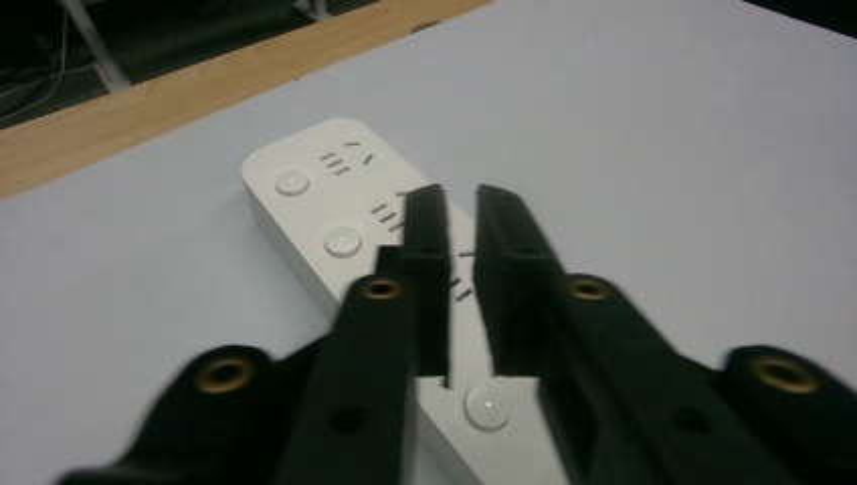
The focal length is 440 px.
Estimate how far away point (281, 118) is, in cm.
27.8
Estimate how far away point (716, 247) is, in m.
0.226
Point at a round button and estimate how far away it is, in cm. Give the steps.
Position in the image: (486, 405)
Edges: (470, 390), (505, 424)
Apparent size = sqrt((505 - 470)**2 + (424 - 390)**2) = 49 px
Actual size ~ 1.4 cm
Depth = focal length * actual size / apparent size = 440 * 1.4 / 49 = 12.6 cm
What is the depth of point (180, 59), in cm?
158.7
